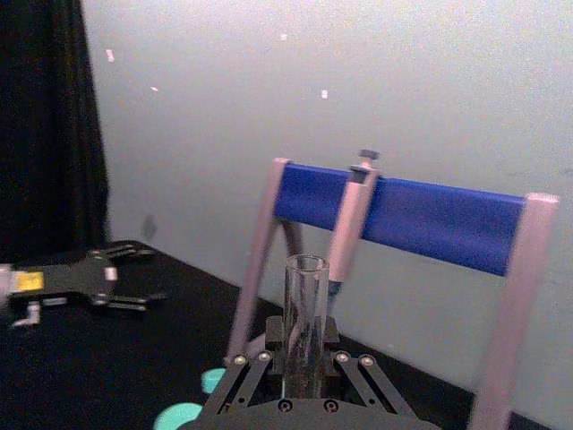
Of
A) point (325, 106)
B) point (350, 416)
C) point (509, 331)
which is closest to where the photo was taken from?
point (350, 416)

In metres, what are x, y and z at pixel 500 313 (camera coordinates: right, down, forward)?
(0.175, 0.080, 0.282)

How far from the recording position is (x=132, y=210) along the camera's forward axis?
90.6 centimetres

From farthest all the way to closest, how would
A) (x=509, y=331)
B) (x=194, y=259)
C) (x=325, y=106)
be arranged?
(x=194, y=259) → (x=325, y=106) → (x=509, y=331)

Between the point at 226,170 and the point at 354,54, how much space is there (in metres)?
0.31

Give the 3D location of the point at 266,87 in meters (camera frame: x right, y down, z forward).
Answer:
(-0.029, -0.207, 0.570)

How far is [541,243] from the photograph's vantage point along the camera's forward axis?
0.27m

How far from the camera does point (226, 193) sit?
67.4cm

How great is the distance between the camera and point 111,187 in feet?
3.13

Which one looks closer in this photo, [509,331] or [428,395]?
[509,331]

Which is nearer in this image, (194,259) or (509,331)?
(509,331)

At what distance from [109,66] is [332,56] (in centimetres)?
62.8

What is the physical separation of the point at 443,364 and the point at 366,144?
0.31m

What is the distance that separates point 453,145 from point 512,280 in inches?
7.47

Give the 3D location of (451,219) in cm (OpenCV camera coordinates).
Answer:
(15.1, 0.4, 31.6)

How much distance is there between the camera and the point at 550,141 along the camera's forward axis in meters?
0.35

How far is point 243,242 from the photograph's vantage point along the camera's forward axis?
668mm

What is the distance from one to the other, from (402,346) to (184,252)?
0.50 m

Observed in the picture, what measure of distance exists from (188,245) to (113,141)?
0.36 metres

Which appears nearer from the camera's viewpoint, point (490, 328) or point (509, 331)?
point (509, 331)

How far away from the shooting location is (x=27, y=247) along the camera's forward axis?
0.89 m

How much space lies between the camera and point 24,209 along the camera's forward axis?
86.9 cm

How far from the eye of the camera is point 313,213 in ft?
1.33
